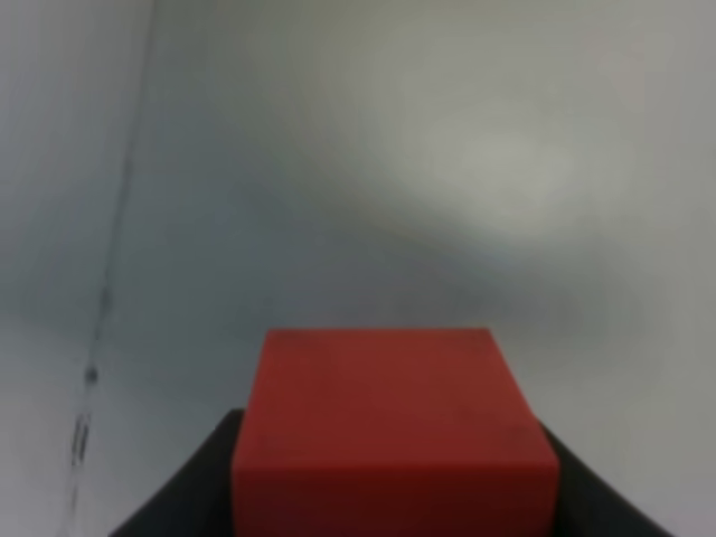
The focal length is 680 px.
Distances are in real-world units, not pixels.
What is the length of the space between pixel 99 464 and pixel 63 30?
117 mm

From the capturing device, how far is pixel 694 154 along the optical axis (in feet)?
0.551

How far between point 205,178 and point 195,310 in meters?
0.036

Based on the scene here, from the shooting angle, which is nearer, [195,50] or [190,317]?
[195,50]

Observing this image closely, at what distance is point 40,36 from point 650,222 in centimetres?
15.5

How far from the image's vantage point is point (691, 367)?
7.13 inches

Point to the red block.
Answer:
(392, 430)

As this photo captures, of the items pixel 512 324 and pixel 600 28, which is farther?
pixel 512 324

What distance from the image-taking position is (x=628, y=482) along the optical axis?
0.192 m

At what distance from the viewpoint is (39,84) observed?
0.166 meters

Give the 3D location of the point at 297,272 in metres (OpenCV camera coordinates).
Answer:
(-0.016, 0.002, 0.180)

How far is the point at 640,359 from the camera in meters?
0.181

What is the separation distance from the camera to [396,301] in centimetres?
18.0

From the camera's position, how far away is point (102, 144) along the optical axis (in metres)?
0.171

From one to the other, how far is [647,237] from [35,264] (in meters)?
0.159

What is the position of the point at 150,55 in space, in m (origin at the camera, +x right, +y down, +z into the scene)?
(-0.049, -0.050, 0.163)

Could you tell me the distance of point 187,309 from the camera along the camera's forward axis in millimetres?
184
